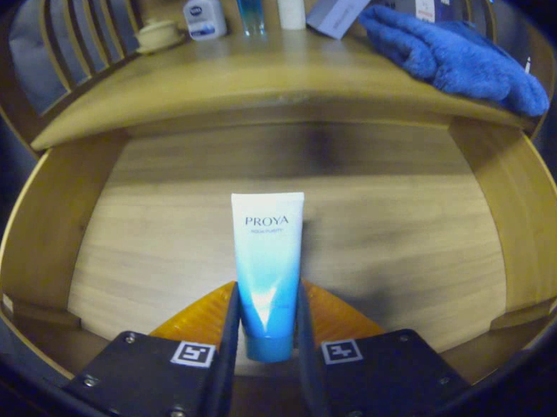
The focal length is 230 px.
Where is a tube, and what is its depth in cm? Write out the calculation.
Position in the image: (266, 212)
Edges: (237, 277), (299, 277)
Span in pixels = 299 − 237 = 62 px
True span ≈ 3.5 cm
Depth = focal length × true span ÷ span in pixels = 230 × 3.5 ÷ 62 = 13.0 cm
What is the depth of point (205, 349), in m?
0.063
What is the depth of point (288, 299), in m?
0.120
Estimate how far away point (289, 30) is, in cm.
28.2
